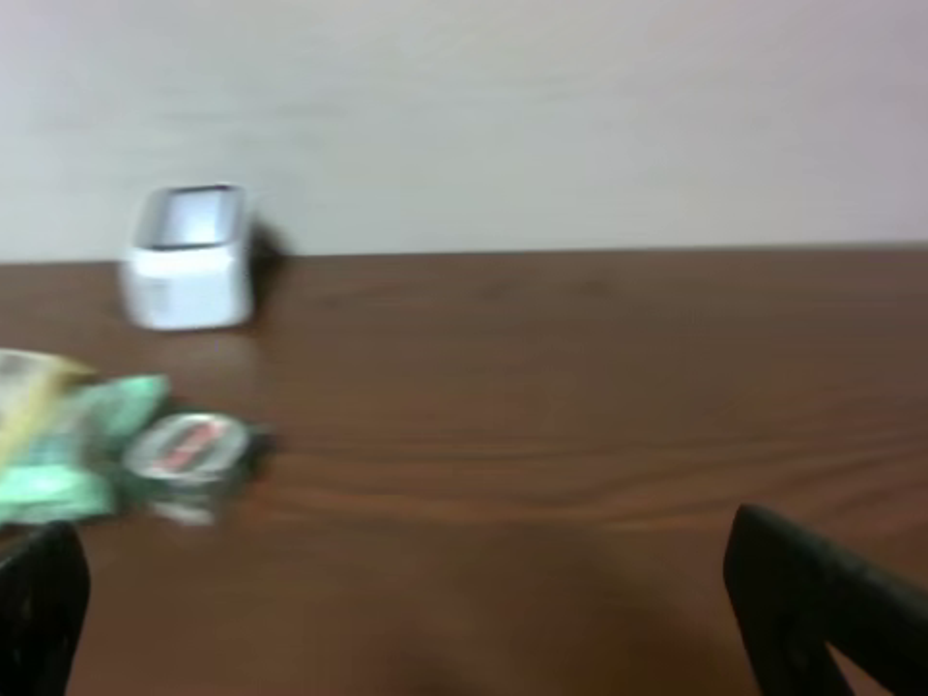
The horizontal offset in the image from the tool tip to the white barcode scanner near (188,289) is 16.2 cm to the left.
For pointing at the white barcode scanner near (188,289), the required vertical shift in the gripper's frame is down.
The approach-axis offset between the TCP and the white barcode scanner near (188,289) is 38.7 cm.
